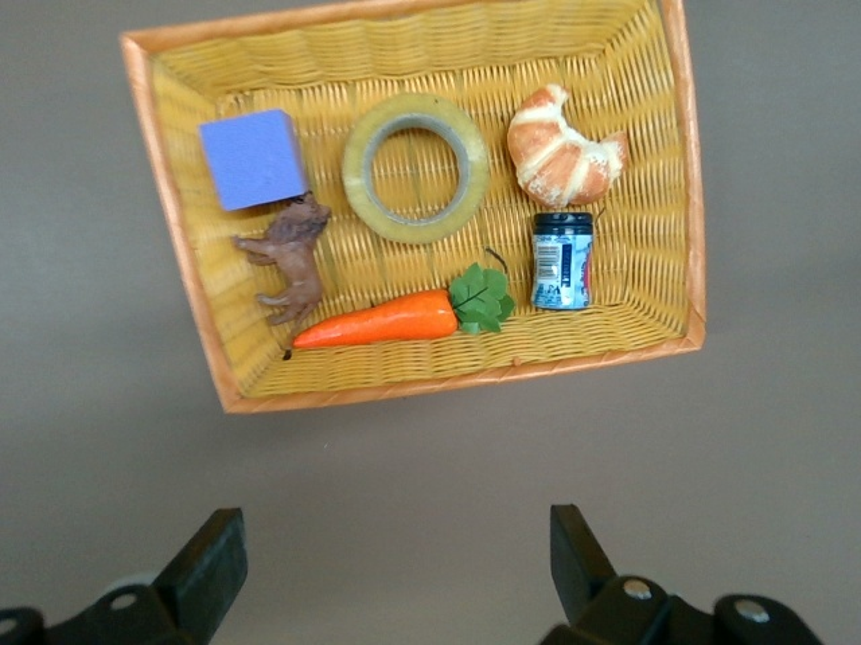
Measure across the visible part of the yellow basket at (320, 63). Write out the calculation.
Real span: about 39.6 cm
Edge pixels: (170, 227), (699, 154)
Apparent span = sqrt((699 - 170)^2 + (227 - 154)^2) = 534 px
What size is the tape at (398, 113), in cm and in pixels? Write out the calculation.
Real span: about 10.9 cm
Edge pixels: (415, 94), (415, 242)
Apparent span = 242 - 94 = 148 px
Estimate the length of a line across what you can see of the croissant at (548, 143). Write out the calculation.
Real span: about 9.3 cm
Edge pixels: (513, 118), (609, 187)
Apparent span = sqrt((609 - 513)^2 + (187 - 118)^2) = 118 px
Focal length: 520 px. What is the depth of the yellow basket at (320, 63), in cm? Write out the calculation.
Depth = focal length * real span / apparent span = 520 * 39.6 / 534 = 38.6 cm
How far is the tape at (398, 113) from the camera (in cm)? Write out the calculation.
Depth = focal length * real span / apparent span = 520 * 10.9 / 148 = 38.3 cm
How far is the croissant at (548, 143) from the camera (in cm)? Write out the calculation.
Depth = focal length * real span / apparent span = 520 * 9.3 / 118 = 41.0 cm
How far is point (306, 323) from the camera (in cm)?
46.3
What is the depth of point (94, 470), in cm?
48.0
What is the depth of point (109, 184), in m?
0.431
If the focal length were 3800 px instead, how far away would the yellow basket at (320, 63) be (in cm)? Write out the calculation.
Depth = focal length * real span / apparent span = 3800 * 39.6 / 534 = 281.8 cm
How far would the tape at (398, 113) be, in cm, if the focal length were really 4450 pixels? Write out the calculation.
Depth = focal length * real span / apparent span = 4450 * 10.9 / 148 = 327.7 cm
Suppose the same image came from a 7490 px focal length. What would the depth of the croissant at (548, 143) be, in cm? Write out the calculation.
Depth = focal length * real span / apparent span = 7490 * 9.3 / 118 = 590.3 cm
